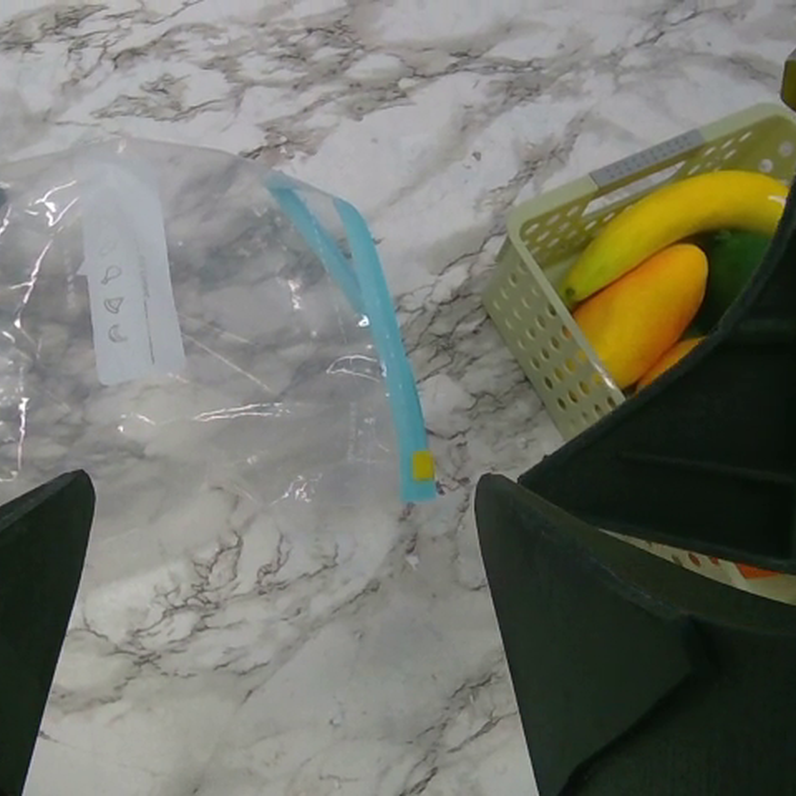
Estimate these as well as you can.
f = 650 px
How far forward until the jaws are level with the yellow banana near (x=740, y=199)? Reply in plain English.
0.258 metres in the pointing direction.
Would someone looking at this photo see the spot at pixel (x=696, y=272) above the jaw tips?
Yes.
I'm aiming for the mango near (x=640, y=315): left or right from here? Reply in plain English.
Pretty sure it's right.
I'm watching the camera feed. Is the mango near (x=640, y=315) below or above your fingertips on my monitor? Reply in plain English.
In the camera image, the mango near (x=640, y=315) is above the fingertips.
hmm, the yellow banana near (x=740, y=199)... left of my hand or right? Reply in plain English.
The yellow banana near (x=740, y=199)? right.
